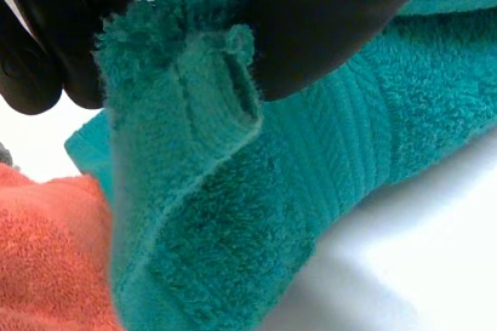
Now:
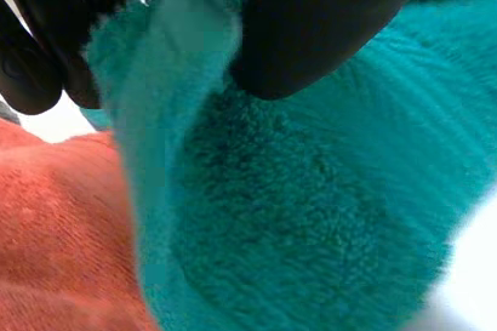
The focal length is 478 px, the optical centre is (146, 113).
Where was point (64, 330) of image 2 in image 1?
out of view
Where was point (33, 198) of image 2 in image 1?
[17, 234]
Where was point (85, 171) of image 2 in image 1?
[62, 211]
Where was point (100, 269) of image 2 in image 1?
[70, 296]
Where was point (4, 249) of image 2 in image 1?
out of view
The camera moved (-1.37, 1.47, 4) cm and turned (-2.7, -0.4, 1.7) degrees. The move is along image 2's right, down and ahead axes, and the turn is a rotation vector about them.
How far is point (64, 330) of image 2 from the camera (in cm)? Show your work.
Same point in image 1: out of view, so can't triangulate
Depth by eye ≈ 16.9 cm
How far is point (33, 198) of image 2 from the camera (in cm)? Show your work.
Same point in image 1: (17, 234)
Lens distortion: small
With the camera's turn undone = (17, 234) rotated by (2.7, 0.4, -1.7) degrees = (25, 214)
Disparity in y = 214 − 198 = 16 px
Pixels from centre = 214 − 113 = 101 px
Depth = (focal length × move down − pixels from centre × move ahead) / disparity = (478 × 1.47 − 101 × 4) / 16 = (702.66 − 404) / 16 = 298.66 / 16 = 18.7 cm
